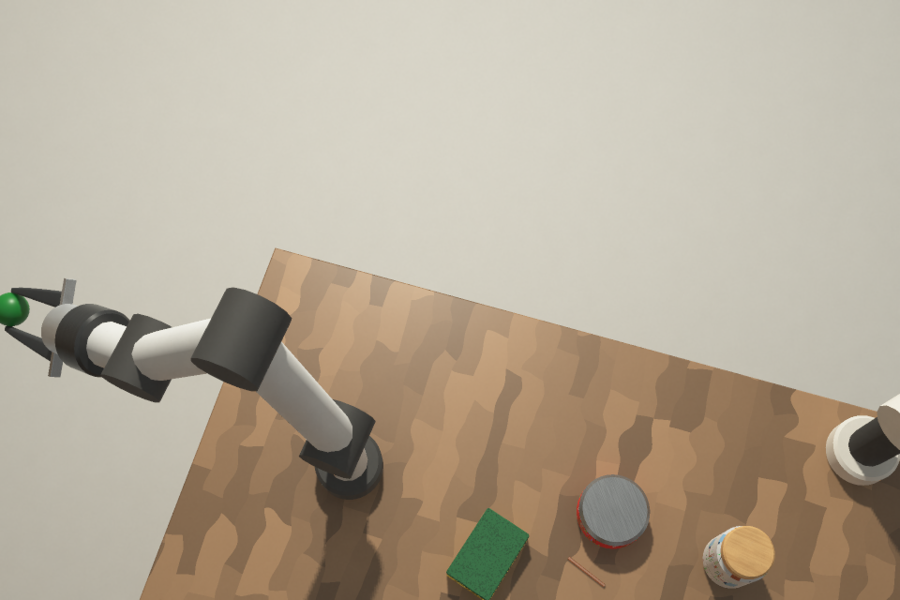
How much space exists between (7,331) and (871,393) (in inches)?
68.30

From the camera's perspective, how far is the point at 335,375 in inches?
51.92

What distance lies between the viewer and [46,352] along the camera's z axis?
1128 millimetres

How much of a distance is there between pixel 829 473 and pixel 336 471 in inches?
24.23

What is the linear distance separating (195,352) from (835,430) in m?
0.807

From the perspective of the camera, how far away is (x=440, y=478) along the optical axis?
50.02 inches

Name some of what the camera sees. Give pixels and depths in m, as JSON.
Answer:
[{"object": "jar", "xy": [739, 557], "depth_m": 1.141}, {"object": "sponge", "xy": [487, 555], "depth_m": 1.211}]

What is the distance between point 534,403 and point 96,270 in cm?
134.9

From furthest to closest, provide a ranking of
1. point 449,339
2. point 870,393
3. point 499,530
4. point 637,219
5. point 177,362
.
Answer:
point 637,219 > point 870,393 > point 449,339 > point 499,530 > point 177,362

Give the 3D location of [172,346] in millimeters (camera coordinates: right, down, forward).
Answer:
(-252, 42, 928)

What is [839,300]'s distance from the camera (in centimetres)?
225.8

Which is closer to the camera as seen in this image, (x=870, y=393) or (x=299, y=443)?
(x=299, y=443)

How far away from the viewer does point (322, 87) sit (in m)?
2.457

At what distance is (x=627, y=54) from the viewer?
2487 mm

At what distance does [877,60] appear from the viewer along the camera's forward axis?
8.133 ft

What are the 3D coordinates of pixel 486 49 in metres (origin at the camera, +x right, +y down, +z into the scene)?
(0.088, -0.611, 2.494)

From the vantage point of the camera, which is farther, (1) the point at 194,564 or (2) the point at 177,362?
(1) the point at 194,564

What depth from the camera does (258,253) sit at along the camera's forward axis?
2303 millimetres
